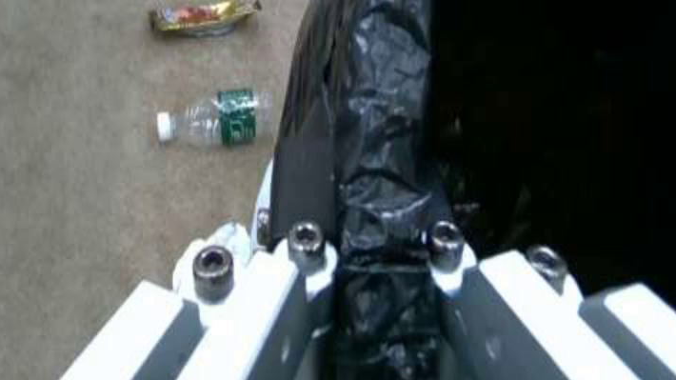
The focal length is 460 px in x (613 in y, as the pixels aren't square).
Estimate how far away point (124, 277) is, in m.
0.589
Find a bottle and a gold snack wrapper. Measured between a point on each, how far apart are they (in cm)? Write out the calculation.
Bottle: at (231, 118), depth ≈ 68.8 cm
Gold snack wrapper: at (215, 18), depth ≈ 84.1 cm
Offset across the image ≈ 14.9 cm
Depth offset = 84.1 - 68.8 = 15.3 cm
Straight-line distance = sqrt(offset across the image^2 + depth offset^2) = sqrt(14.9^2 + 15.3^2) = 21.4 cm
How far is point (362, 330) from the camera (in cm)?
9.1
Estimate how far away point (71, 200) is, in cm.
62.8
